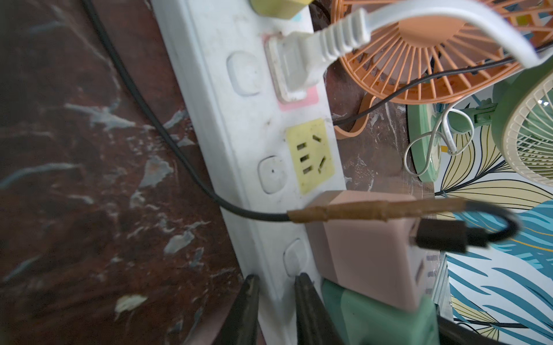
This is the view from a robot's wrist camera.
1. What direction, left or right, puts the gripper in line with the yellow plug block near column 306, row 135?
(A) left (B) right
(B) right
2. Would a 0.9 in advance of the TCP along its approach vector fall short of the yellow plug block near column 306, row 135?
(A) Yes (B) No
(A) Yes
